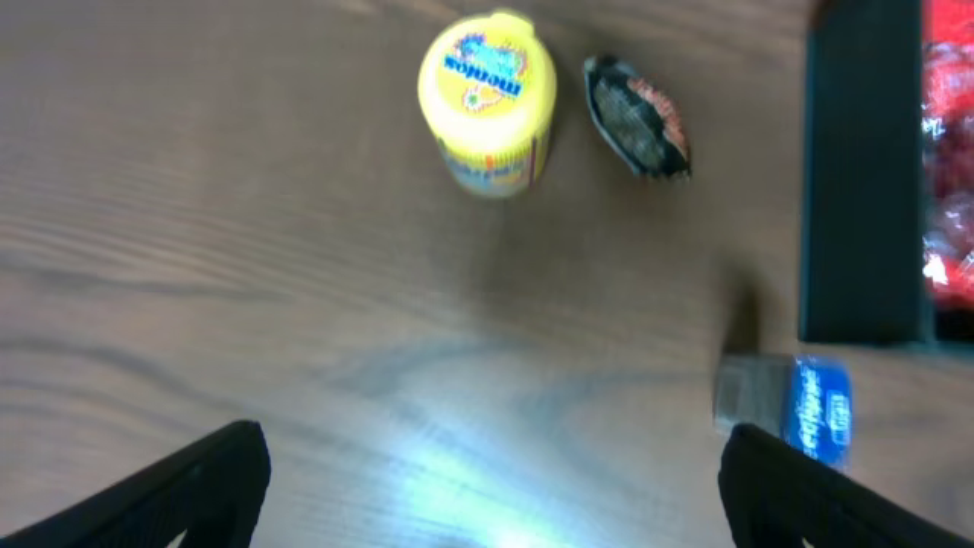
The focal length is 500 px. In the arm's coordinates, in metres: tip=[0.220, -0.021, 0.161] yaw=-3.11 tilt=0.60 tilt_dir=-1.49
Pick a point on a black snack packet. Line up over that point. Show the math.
Black snack packet: at (633, 111)
Spot straight below the gripper: (498, 383)
Error right in the image ≈ 0.073 m
Error up in the image ≈ 0.147 m
Image right, in the arm's axes = (cos(yaw), sin(yaw)) = (cos(-3.11), sin(-3.11)) = (-1.000, -0.032)
Image up, in the arm's axes = (-sin(yaw), cos(yaw)) = (0.032, -1.000)
Move = error right × image right + error up × image up = 0.073 × (-1.000, -0.032) + 0.147 × (0.032, -1.000) = (-0.068, -0.149) m
Goal = tip + move = (0.220, -0.021) + (-0.068, -0.149) = (0.152, -0.170) m
Length of the move = √((-0.068)² + (-0.149)²) = 0.164 m
Already lined up (within 0.02 m)? 0.164 ≥ 0.02, so no
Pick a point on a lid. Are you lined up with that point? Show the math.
Lid: at (489, 67)
Spot straight below the gripper: (498, 383)
Error right in the image ≈ -0.003 m
Error up in the image ≈ 0.128 m
Image right, in the arm's axes = (cos(yaw), sin(yaw)) = (cos(-3.11), sin(-3.11)) = (-1.000, -0.032)
Image up, in the arm's axes = (-sin(yaw), cos(yaw)) = (0.032, -1.000)
Move = error right × image right + error up × image up = -0.003 × (-1.000, -0.032) + 0.128 × (0.032, -1.000) = (0.007, -0.128) m
Goal = tip + move = (0.220, -0.021) + (0.007, -0.128) = (0.227, -0.149) m
Length of the move = √(0.007² + (-0.128)²) = 0.128 m
Lined up (within 0.02 m)? 0.128 ≥ 0.02, so no
